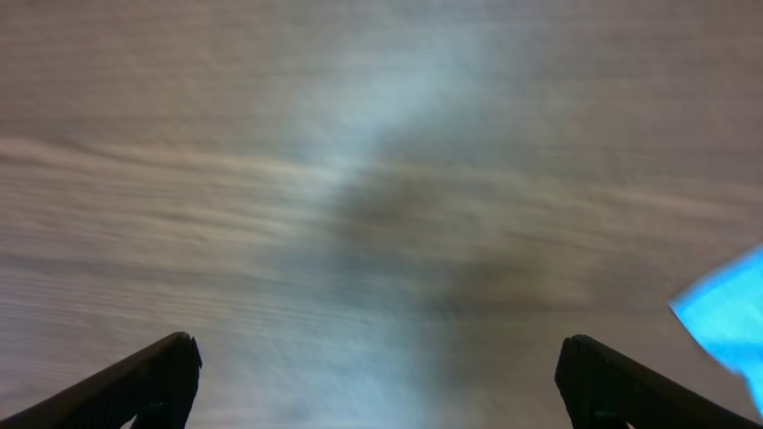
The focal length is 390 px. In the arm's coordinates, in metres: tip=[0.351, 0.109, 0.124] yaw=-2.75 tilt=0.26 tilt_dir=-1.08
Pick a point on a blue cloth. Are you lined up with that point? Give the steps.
Blue cloth: pixel (719, 310)
Spot straight below the gripper: (385, 234)
Offset right in the image ≈ 0.192 m
Offset up in the image ≈ -0.041 m
Image right, in the arm's axes = (cos(yaw), sin(yaw)) = (cos(-2.75), sin(-2.75)) = (-0.924, -0.382)
Image up, in the arm's axes = (-sin(yaw), cos(yaw)) = (0.382, -0.924)
Move = offset right · image right + offset up · image up = 0.192 · (-0.924, -0.382) + (-0.041) · (0.382, -0.924) = (-0.193, -0.035) m
Goal = tip + move = (0.351, 0.109) + (-0.193, -0.035) = (0.158, 0.074) m
Distance to move = √((-0.193)² + (-0.035)²) = 0.196 m
Lined up (within 0.02 m)? 0.196 ≥ 0.02, so no
